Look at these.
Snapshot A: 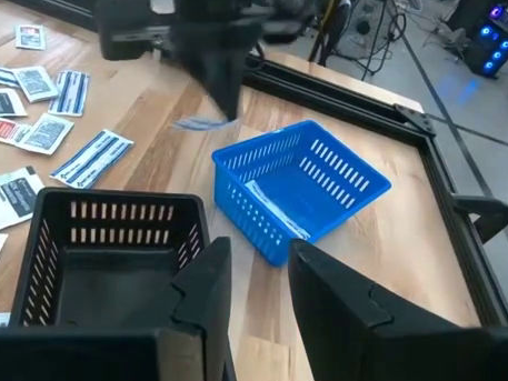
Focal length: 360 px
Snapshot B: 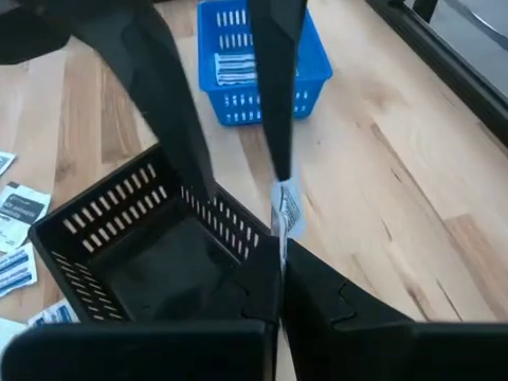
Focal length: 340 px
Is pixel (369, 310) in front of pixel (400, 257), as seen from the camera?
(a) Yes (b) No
a
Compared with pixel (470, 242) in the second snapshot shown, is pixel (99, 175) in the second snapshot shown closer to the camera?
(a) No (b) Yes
a
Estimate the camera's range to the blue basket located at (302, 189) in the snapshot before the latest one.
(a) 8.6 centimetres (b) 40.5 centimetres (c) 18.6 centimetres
b
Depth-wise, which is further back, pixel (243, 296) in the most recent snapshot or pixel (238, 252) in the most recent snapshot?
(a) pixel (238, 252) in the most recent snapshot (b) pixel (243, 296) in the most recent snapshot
a
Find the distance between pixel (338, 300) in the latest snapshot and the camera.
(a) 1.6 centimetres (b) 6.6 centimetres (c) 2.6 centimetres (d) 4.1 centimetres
b
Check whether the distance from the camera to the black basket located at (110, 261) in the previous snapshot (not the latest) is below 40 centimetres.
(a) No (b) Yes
b
